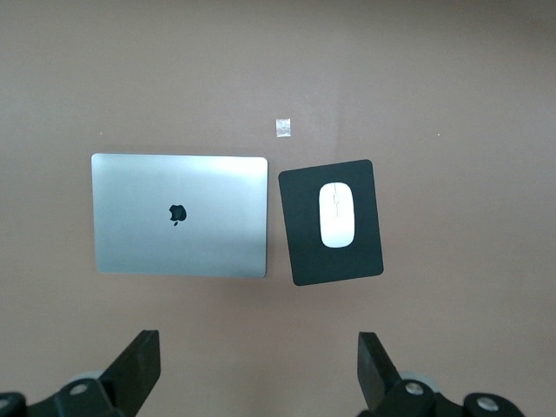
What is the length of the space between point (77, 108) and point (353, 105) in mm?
472

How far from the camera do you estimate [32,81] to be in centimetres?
57.1

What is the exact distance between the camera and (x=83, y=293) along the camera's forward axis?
0.61m

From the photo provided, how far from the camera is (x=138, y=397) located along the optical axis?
0.418 feet

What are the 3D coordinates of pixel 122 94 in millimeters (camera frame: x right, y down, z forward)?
(-269, -202, 571)

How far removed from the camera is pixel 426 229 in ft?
1.94

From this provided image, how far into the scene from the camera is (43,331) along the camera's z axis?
62.6 cm

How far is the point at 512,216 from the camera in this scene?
0.59 m

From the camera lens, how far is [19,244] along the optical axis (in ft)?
1.99

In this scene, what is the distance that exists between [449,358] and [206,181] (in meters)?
0.55

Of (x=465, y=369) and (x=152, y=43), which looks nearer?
(x=152, y=43)

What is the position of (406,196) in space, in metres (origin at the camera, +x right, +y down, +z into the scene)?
(0.218, -0.027, 0.585)

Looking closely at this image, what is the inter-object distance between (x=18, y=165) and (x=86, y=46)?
0.24m

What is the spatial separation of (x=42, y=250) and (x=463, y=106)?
2.575 feet

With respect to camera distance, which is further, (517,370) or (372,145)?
(517,370)

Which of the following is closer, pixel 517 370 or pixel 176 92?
pixel 176 92

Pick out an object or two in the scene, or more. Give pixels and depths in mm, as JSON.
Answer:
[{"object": "small pale scrap", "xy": [282, 128], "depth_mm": 574}, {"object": "laptop", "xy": [180, 216], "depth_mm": 584}, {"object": "mouse", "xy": [338, 215], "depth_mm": 589}]

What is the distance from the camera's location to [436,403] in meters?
0.10
